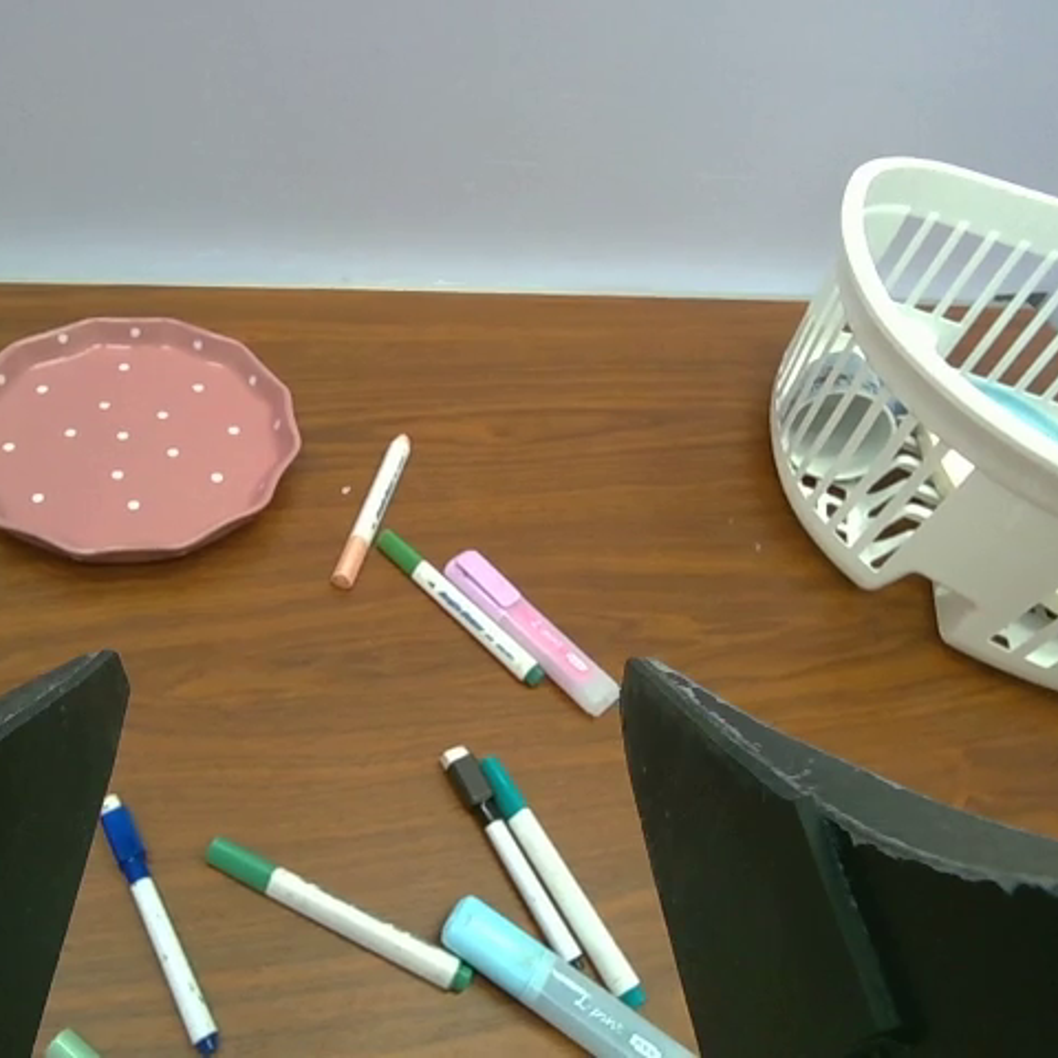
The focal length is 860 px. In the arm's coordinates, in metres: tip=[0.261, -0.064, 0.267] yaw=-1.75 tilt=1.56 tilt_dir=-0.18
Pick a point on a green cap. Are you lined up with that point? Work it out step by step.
Green cap: pixel (230, 858)
Spot straight below the gripper: (299, 1020)
Error right in the image ≈ -0.034 m
Error up in the image ≈ 0.059 m
Image right, in the arm's axes = (cos(yaw), sin(yaw)) = (cos(-1.75), sin(-1.75)) = (-0.178, -0.984)
Image up, in the arm's axes = (-sin(yaw), cos(yaw)) = (0.984, -0.178)
Move = error right × image right + error up × image up = -0.034 × (-0.178, -0.984) + 0.059 × (0.984, -0.178) = (0.064, 0.023) m
Goal = tip + move = (0.261, -0.064) + (0.064, 0.023) = (0.325, -0.041) m
Distance to move = √(0.064² + 0.023²) = 0.068 m
Lined up (within 0.02 m)? 0.068 ≥ 0.02, so no
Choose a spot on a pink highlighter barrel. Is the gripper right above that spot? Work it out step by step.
Pink highlighter barrel: pixel (470, 571)
Spot straight below the gripper: (299, 1020)
Error right in the image ≈ 0.075 m
Error up in the image ≈ 0.223 m
Image right, in the arm's axes = (cos(yaw), sin(yaw)) = (cos(-1.75), sin(-1.75)) = (-0.178, -0.984)
Image up, in the arm's axes = (-sin(yaw), cos(yaw)) = (0.984, -0.178)
Move = error right × image right + error up × image up = 0.075 × (-0.178, -0.984) + 0.223 × (0.984, -0.178) = (0.206, -0.113) m
Goal = tip + move = (0.261, -0.064) + (0.206, -0.113) = (0.467, -0.177) m
Distance to move = √(0.206² + (-0.113)²) = 0.235 m
Lined up (within 0.02 m)? 0.235 ≥ 0.02, so no
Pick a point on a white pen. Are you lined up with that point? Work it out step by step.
White pen: pixel (395, 457)
Spot straight below the gripper: (299, 1020)
Error right in the image ≈ 0.032 m
Error up in the image ≈ 0.312 m
Image right, in the arm's axes = (cos(yaw), sin(yaw)) = (cos(-1.75), sin(-1.75)) = (-0.178, -0.984)
Image up, in the arm's axes = (-sin(yaw), cos(yaw)) = (0.984, -0.178)
Move = error right × image right + error up × image up = 0.032 × (-0.178, -0.984) + 0.312 × (0.984, -0.178) = (0.301, -0.087) m
Goal = tip + move = (0.261, -0.064) + (0.301, -0.087) = (0.562, -0.151) m
Distance to move = √(0.301² + (-0.087)²) = 0.313 m
Lined up (within 0.02 m)? 0.313 ≥ 0.02, so no
